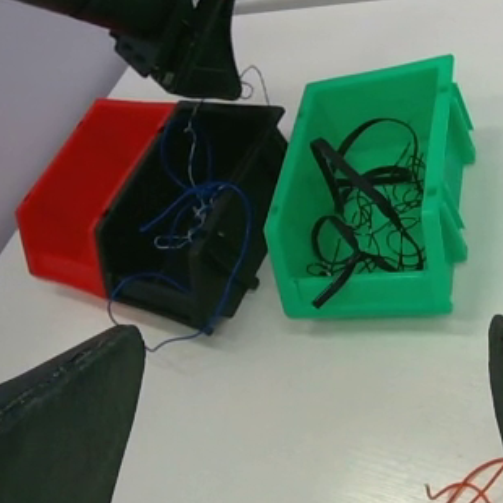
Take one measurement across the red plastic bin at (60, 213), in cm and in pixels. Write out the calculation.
Physical size ~ 17.9 cm
Edge pixels: (51, 279), (117, 101)
Apparent size = sqrt((117 - 51)**2 + (279 - 101)**2) = 190 px
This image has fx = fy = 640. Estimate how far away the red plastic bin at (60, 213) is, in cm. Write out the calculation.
Depth = focal length * physical size / apparent size = 640 * 17.9 / 190 = 60.3 cm
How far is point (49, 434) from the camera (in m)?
0.101
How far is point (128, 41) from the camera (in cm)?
45.7
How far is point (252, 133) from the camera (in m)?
0.548
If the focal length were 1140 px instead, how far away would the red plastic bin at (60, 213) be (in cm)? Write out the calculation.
Depth = focal length * physical size / apparent size = 1140 * 17.9 / 190 = 107.4 cm
